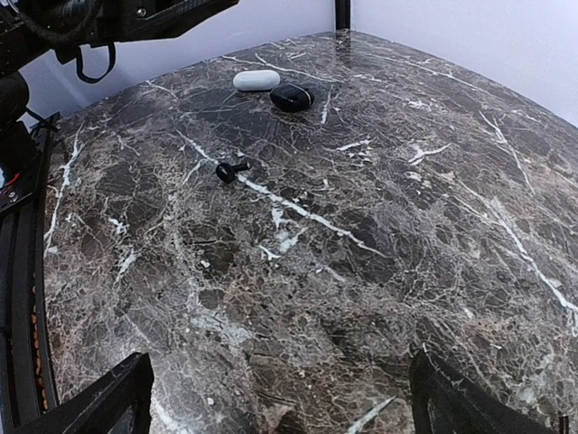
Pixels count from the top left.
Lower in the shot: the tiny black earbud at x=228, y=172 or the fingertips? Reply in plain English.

The fingertips are lower in the shot.

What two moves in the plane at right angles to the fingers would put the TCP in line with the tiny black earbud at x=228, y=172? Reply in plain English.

Move the gripper 0.047 metres to the left and 0.008 metres up.

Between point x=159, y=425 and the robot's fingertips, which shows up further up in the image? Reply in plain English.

In the image, the robot's fingertips appear further up.

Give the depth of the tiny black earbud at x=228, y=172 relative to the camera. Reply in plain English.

It's roughly 0.268 metres from the lens.

